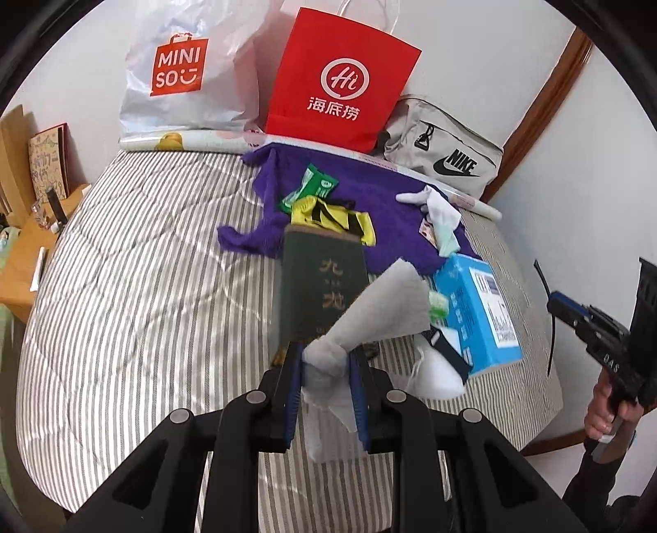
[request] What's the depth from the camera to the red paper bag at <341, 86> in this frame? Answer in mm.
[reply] 340
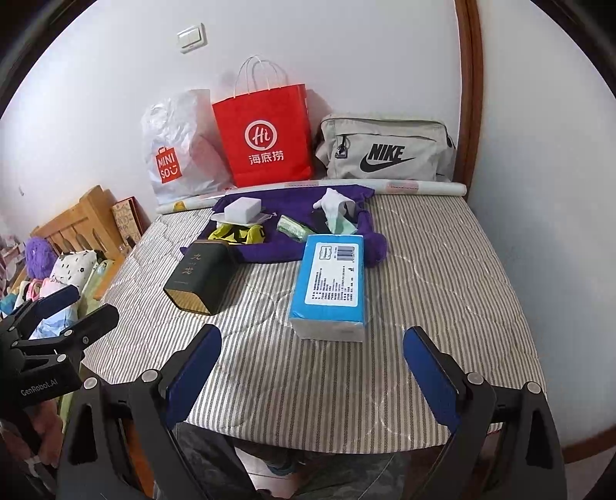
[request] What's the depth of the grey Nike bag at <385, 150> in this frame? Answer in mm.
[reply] 513
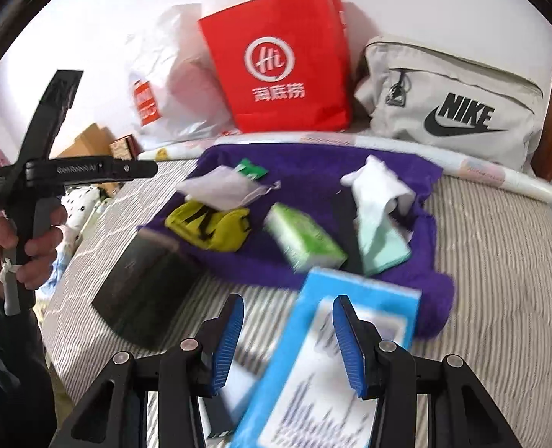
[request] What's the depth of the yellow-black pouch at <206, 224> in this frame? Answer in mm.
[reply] 281
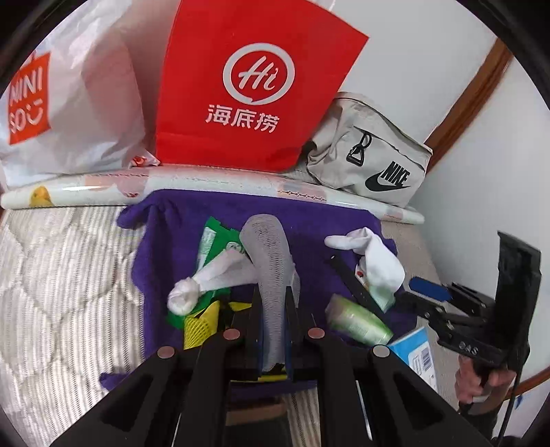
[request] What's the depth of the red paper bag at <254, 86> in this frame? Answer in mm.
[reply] 203
